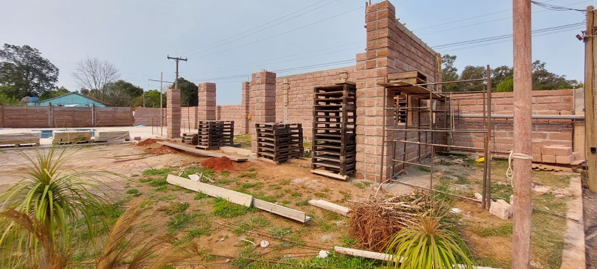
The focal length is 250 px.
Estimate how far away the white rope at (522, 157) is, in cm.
186.6
